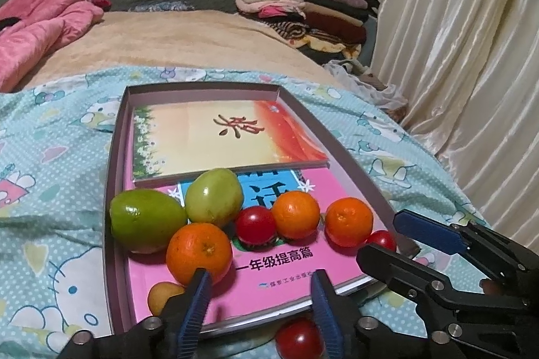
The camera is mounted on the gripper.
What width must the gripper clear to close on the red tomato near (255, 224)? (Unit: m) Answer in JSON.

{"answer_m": 0.028}

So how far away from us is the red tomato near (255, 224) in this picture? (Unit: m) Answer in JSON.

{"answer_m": 0.171}

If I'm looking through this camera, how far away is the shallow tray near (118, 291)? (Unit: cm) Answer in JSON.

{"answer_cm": 12.4}

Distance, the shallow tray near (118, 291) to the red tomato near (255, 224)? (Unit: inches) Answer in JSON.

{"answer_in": 4.0}

